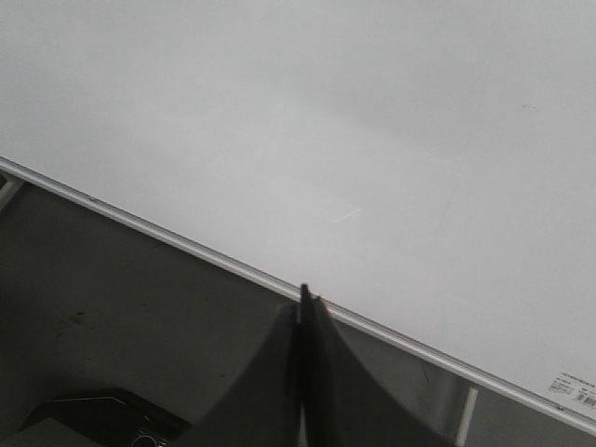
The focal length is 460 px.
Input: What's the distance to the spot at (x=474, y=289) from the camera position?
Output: 15.7 inches
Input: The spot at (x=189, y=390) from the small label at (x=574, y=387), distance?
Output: 34.1 inches
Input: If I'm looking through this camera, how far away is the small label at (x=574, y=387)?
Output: 16.2 inches
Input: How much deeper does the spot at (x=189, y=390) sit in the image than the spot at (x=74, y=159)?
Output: 22.6 inches
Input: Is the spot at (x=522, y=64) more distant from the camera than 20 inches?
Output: no
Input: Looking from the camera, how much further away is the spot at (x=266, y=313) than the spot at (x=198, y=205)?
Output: 26.9 inches
